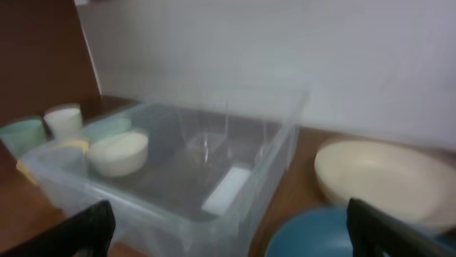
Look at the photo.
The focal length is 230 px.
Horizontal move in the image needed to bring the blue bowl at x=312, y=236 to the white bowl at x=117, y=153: left.
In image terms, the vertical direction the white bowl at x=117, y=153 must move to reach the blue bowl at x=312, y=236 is down.
